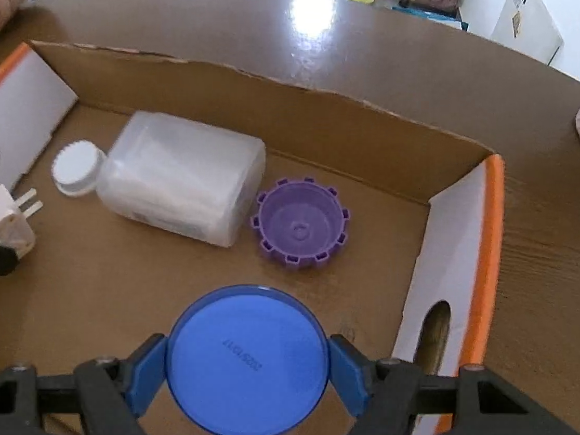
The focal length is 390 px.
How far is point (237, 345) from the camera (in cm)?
13.1
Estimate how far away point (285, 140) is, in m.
0.23
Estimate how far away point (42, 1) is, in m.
0.39
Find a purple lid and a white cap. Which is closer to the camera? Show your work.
Purple lid: pixel (299, 222), depth ≈ 21.2 cm
White cap: pixel (77, 163), depth ≈ 24.3 cm
Depths: 21.2 < 24.3
Closer to the camera: purple lid
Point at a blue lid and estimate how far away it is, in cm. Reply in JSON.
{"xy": [247, 365], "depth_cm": 12.9}
